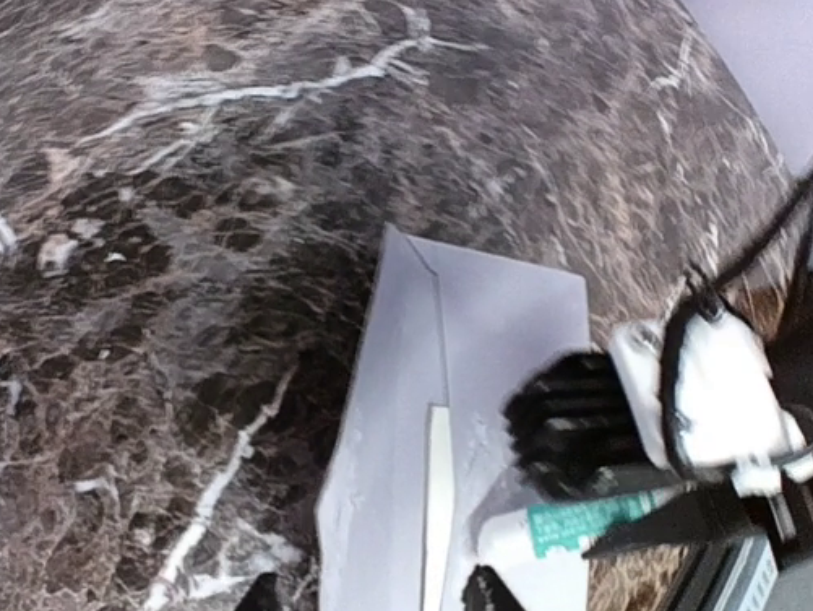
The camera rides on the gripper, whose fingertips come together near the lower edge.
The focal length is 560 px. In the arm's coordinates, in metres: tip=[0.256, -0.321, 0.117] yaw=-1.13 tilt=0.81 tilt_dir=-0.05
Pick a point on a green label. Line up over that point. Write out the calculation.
Green label: pixel (560, 527)
Where the gripper would land: (244, 525)
Offset right in the picture ≈ 0.114 m
Offset up in the picture ≈ -0.007 m
Picture right, in the arm's axes = (cos(yaw), sin(yaw)) = (cos(-1.13), sin(-1.13)) = (0.427, -0.904)
Picture up, in the arm's axes = (-sin(yaw), cos(yaw)) = (0.904, 0.427)
Move = offset right × picture right + offset up × picture up = 0.114 × (0.427, -0.904) + (-0.007) × (0.904, 0.427) = (0.042, -0.106) m
Target = tip + move = (0.256, -0.321) + (0.042, -0.106) = (0.298, -0.427) m
Distance to move = √(0.042² + (-0.106)²) = 0.114 m
Lined up before moving (within 0.02 m)? 0.114 ≥ 0.02, so no
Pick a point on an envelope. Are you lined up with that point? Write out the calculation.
Envelope: pixel (463, 320)
Where the gripper would land: (244, 525)
Offset right in the picture ≈ 0.096 m
Offset up in the picture ≈ 0.083 m
Picture right, in the arm's axes = (cos(yaw), sin(yaw)) = (cos(-1.13), sin(-1.13)) = (0.427, -0.904)
Picture up, in the arm's axes = (-sin(yaw), cos(yaw)) = (0.904, 0.427)
Move = offset right × picture right + offset up × picture up = 0.096 × (0.427, -0.904) + 0.083 × (0.904, 0.427) = (0.116, -0.051) m
Target = tip + move = (0.256, -0.321) + (0.116, -0.051) = (0.372, -0.372) m
Distance to move = √(0.116² + (-0.051)²) = 0.127 m
Lined up (within 0.02 m)? 0.127 ≥ 0.02, so no
